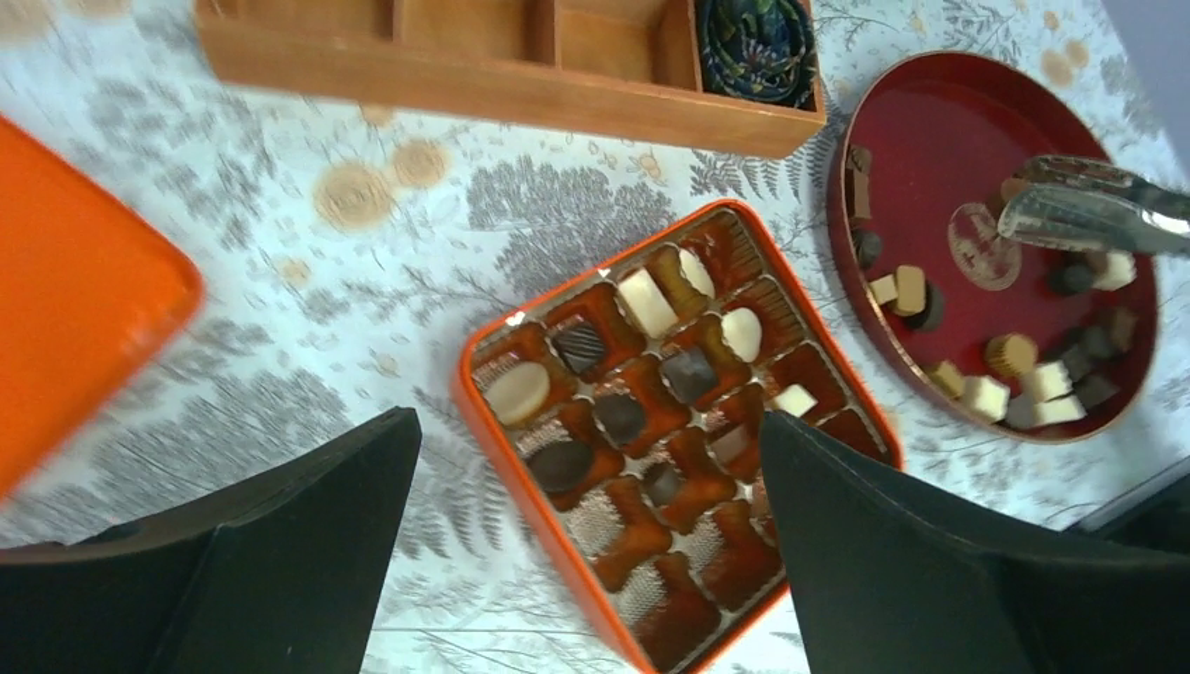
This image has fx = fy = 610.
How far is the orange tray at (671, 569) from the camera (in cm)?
29.4
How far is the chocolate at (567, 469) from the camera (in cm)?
30.5
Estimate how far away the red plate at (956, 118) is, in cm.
43.8
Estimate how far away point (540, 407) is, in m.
0.30
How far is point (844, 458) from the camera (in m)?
0.11
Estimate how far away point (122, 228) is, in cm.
28.1
